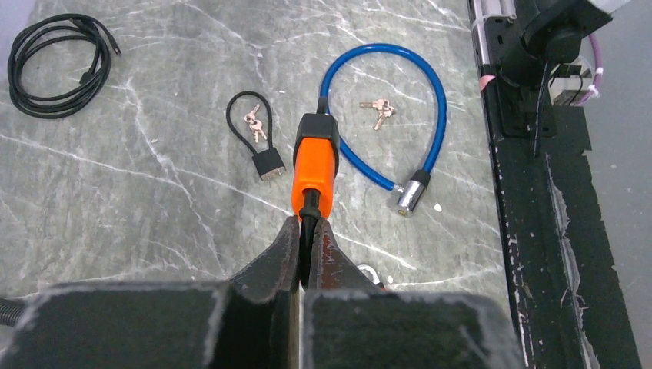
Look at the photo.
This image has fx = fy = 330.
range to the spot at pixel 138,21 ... 525 millimetres.
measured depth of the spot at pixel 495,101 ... 454 millimetres.
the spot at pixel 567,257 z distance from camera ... 383 millimetres.
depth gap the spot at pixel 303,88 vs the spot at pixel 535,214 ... 70 millimetres.
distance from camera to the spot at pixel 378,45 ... 485 millimetres.
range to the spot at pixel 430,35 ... 498 millimetres.
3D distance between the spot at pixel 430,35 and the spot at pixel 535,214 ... 296 millimetres.
